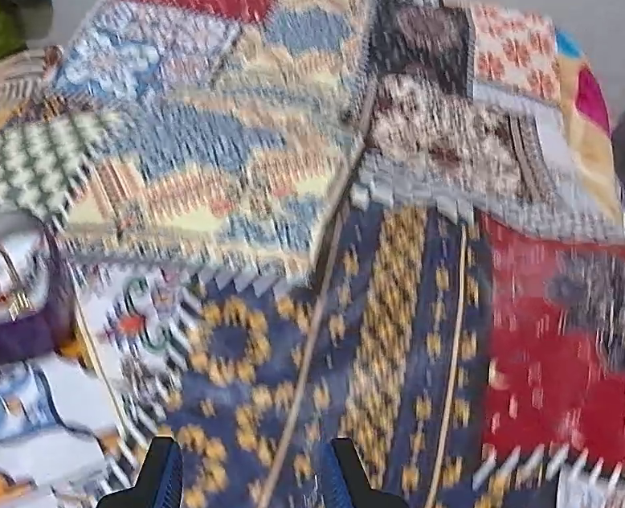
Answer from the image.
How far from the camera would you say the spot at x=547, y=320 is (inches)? 8.9 inches.
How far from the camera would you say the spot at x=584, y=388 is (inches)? 7.4 inches.
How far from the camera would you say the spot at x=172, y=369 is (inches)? 9.3 inches.
